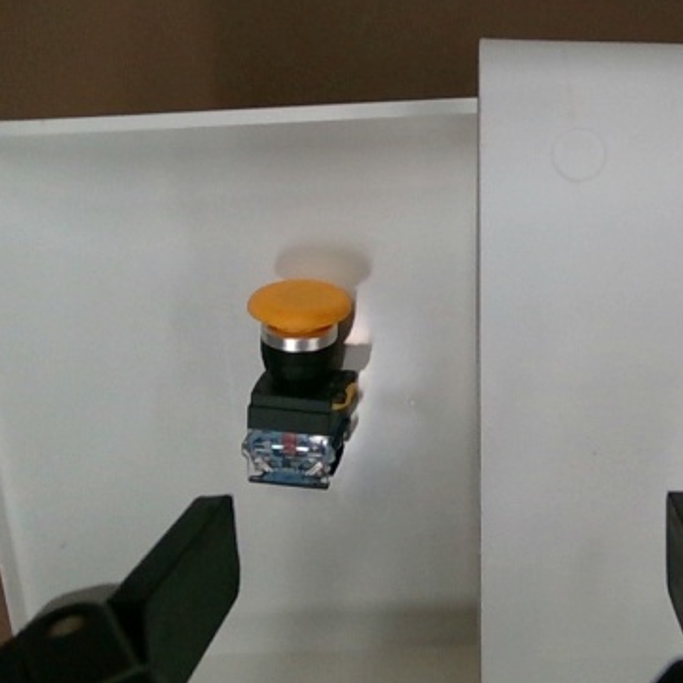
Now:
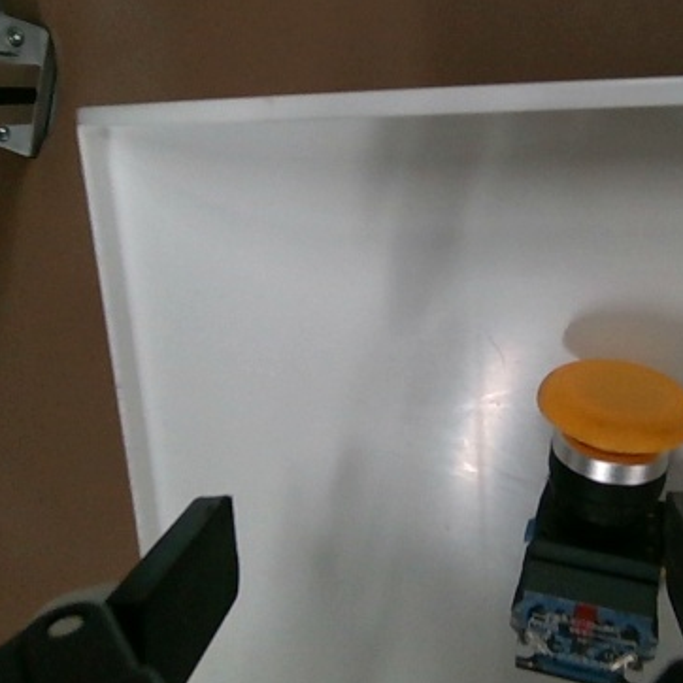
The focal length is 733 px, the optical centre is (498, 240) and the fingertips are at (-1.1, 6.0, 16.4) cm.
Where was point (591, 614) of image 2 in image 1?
[293, 439]
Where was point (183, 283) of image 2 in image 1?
out of view
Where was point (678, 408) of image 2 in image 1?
[339, 302]
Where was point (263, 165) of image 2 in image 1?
[59, 160]
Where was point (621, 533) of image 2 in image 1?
[309, 384]
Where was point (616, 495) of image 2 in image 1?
[301, 359]
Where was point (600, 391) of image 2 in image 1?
[292, 297]
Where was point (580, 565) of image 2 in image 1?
[283, 407]
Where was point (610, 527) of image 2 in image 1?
[300, 380]
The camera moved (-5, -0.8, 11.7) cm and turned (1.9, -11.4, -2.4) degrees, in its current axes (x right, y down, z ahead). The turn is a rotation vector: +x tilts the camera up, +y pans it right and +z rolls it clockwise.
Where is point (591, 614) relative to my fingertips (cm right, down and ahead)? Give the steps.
Match in image 1: (293, 439)
Lens distortion: small
With the camera's turn undone = (293, 439) rotated by (-1.9, 11.4, 2.4) degrees = (434, 452)
Disparity in y = 452 − 614 = -162 px
Pixels from centre = 452 − 240 = 212 px
Depth = (focal length × move down − pixels from centre × move ahead) / disparity = (733 × (-0.8) − 212 × 11.7) / (-162) = (-586.4 − 2480.4) / (-162) = -3066.8 / (-162) = 18.9 cm
Right of the camera = (x − centre x) × depth / focal length = (591 − 498) × 18.9 / 733 = 2.4 cm
Down from the camera = (y − centre y) × depth / focal length = (614 − 240) × 18.9 / 733 = 9.6 cm
From the fingertips = (right, down, depth) − fingertips = (2.4, 9.6, 18.9) − (-1.1, 6.0, 16.4) = (3.5, 3.6, 2.5) cm
Between the fingers? no
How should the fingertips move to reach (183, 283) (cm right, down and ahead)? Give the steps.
Match in image 1: out of view, so can't triangulate
Estimated depth ≈ 22.1 cm
Right of the camera = (x − centre x) × depth / focal length = (183 − 498) × 22.1 / 733 = -9.5 cm
Down from the camera = (y − centre y) × depth / focal length = (283 − 240) × 22.1 / 733 = 1.3 cm
From the fingertips = (right, down, depth) − fingertips = (-9.5, 1.3, 22.1) − (-1.1, 6.0, 16.4) = (-8.4, -4.7, 5.7) cm
Between the fingers? no
